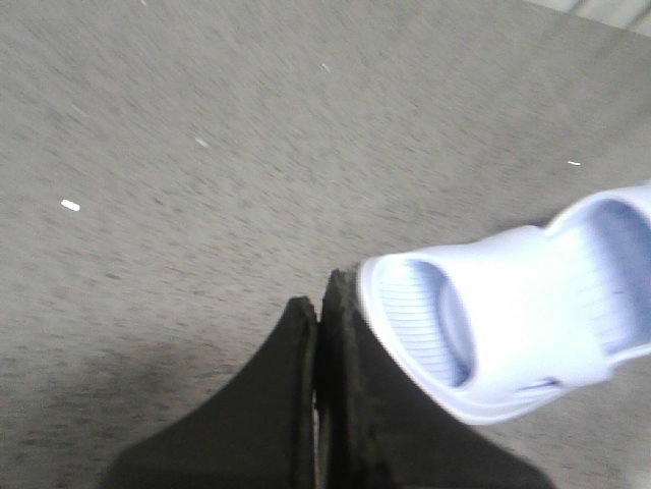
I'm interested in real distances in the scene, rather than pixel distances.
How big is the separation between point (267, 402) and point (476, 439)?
0.03 metres

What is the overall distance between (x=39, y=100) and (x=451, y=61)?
1.157 ft

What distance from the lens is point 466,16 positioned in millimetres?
538

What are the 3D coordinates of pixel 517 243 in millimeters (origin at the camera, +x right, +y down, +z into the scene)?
(112, 13, 295)

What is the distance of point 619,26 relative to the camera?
70.5 centimetres

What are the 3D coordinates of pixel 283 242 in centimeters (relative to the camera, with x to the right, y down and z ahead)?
(-2.5, 1.2, 29.4)

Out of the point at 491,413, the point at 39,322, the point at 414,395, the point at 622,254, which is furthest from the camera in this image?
the point at 622,254

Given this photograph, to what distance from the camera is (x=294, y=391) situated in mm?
78

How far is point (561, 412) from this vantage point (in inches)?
12.37

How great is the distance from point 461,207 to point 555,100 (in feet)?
0.77

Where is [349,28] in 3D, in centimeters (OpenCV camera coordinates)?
(2.0, -16.9, 43.6)

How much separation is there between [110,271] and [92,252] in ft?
0.04

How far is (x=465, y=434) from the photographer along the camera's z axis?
0.222 ft

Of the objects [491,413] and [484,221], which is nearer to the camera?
[491,413]

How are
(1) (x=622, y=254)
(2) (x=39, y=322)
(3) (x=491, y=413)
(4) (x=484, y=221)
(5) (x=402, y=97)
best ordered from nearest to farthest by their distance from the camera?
(2) (x=39, y=322), (3) (x=491, y=413), (1) (x=622, y=254), (4) (x=484, y=221), (5) (x=402, y=97)

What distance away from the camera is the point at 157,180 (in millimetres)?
282

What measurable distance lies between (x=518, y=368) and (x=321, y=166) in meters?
0.17

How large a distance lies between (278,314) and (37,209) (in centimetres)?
13.1

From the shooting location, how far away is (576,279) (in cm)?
30.5

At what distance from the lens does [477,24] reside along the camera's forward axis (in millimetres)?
539

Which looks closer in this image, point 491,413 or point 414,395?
point 414,395

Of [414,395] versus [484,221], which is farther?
[484,221]

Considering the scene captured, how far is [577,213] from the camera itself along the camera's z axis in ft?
1.02
